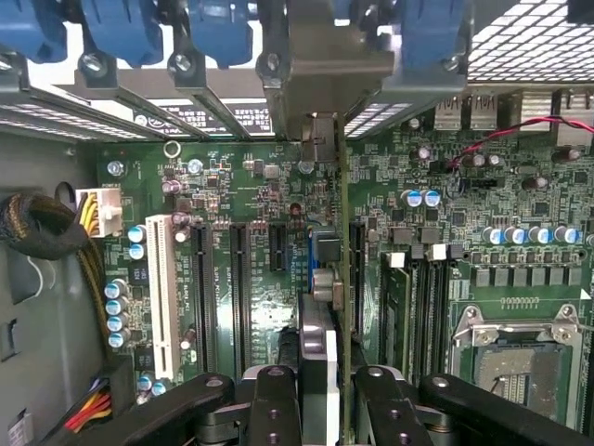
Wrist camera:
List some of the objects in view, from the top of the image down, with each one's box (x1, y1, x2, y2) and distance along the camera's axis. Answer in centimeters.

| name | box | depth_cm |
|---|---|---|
| red and black wire | [449, 115, 594, 169] | 17.4 |
| green computer motherboard | [98, 131, 594, 429] | 19.7 |
| black cable bundle | [0, 193, 89, 260] | 14.1 |

